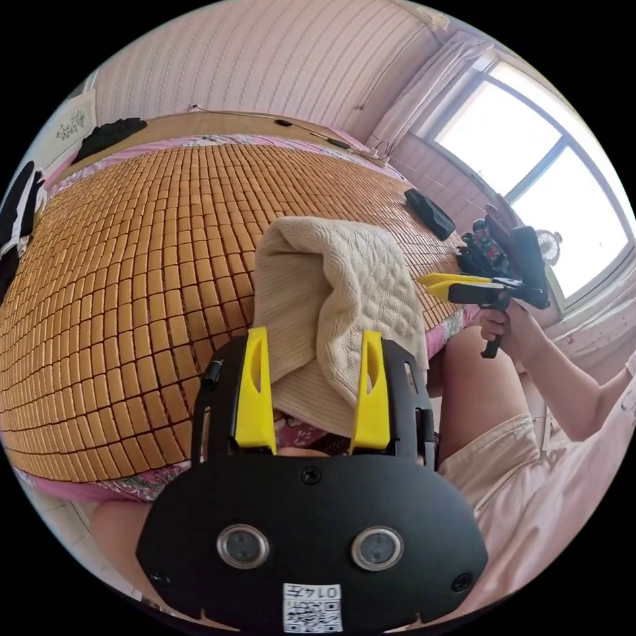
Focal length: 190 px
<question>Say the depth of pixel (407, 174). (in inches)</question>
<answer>63 in</answer>
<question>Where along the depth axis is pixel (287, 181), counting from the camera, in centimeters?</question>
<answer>48 cm</answer>
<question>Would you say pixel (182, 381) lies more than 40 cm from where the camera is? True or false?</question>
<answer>false</answer>
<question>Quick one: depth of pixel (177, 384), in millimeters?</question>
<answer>175 mm</answer>
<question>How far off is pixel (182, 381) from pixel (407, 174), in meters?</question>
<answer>2.47 m</answer>
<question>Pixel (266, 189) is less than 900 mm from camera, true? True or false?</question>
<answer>true</answer>
